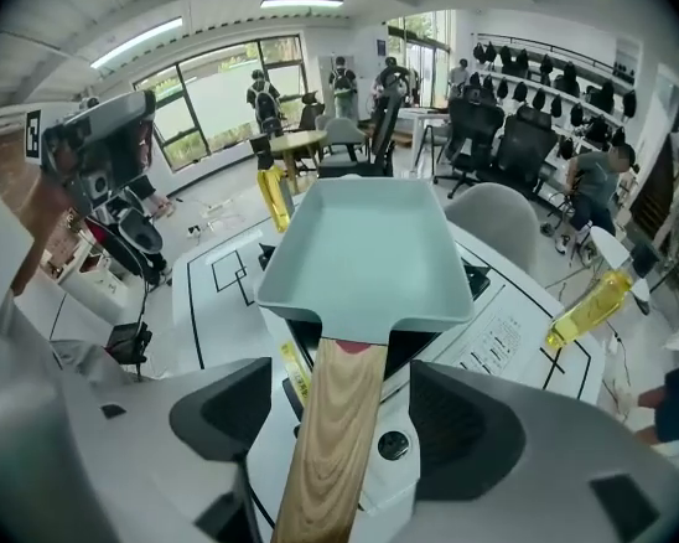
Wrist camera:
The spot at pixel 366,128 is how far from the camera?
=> Its depth is about 386.7cm.
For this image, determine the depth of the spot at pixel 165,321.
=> It's roughly 121.8cm from the lens.
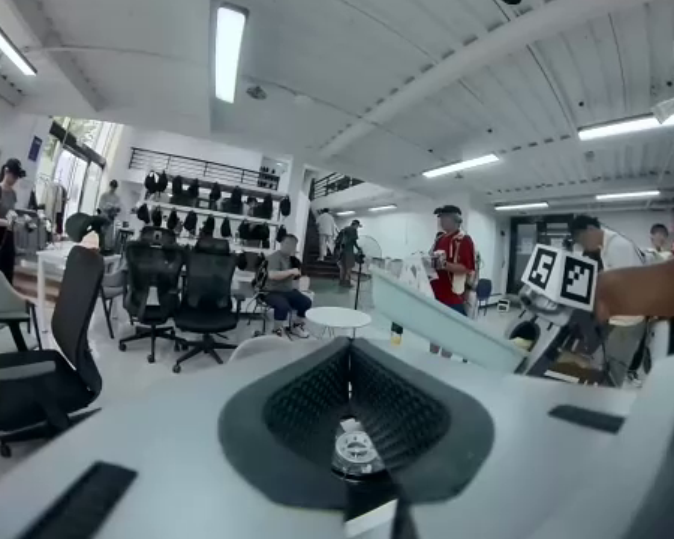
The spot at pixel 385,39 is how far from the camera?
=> Its depth is about 122.9cm.
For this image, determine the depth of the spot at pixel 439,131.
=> It's roughly 250.9cm from the lens.
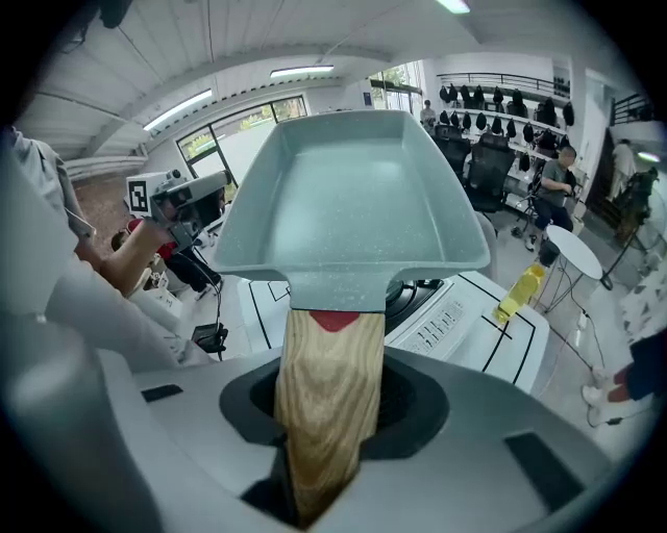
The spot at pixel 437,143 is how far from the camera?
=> Its depth is about 132.7cm.
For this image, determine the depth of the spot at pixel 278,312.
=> It's roughly 42.5cm from the lens.
